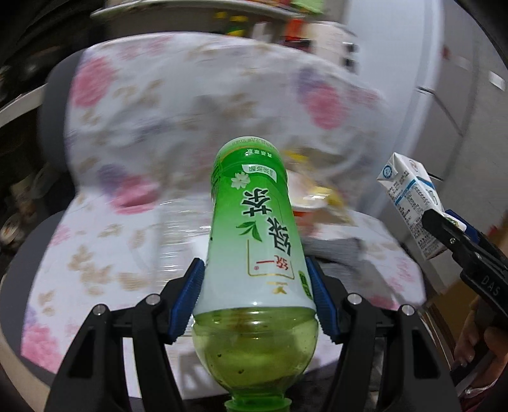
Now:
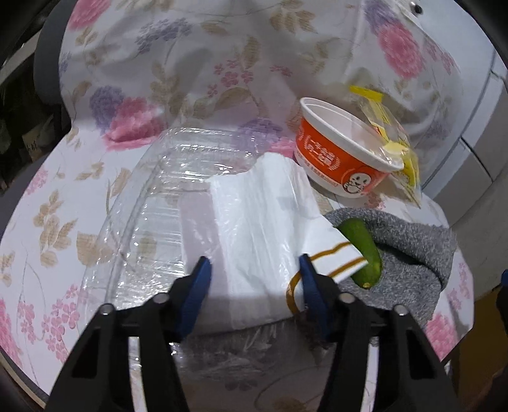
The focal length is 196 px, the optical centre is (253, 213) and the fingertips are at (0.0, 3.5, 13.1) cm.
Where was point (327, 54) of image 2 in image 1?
[266, 132]
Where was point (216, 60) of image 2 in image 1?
[192, 148]
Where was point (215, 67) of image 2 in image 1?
[192, 153]
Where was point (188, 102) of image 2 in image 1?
[174, 178]
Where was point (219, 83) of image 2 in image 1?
[195, 164]
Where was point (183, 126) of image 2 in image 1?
[173, 196]
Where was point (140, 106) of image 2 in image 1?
[139, 181]
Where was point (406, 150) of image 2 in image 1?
[328, 191]
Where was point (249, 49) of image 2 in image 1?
[214, 138]
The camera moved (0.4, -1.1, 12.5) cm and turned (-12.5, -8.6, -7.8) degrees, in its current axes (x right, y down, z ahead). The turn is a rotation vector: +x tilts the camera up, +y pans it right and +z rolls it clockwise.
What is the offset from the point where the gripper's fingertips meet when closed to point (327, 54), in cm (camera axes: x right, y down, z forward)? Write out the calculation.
Match in image 1: (266, 132)
Lens distortion: too large to triangulate
Depth ≈ 17.9 cm
Right of the camera ≈ 9.8 cm
Down from the camera ≈ -21.0 cm
Offset = (right, down, depth) − fingertips = (9.8, -21.0, 17.9) − (0.0, 3.5, 13.1) = (9.8, -24.5, 4.8) cm
Between the fingers? no
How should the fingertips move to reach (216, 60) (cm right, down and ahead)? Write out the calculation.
Match in image 1: (192, 148)
Lens distortion: too large to triangulate
Depth ≈ 17.9 cm
Right of the camera ≈ -4.5 cm
Down from the camera ≈ -18.6 cm
Offset = (right, down, depth) − fingertips = (-4.5, -18.6, 17.9) − (0.0, 3.5, 13.1) = (-4.5, -22.1, 4.8) cm
Between the fingers? no
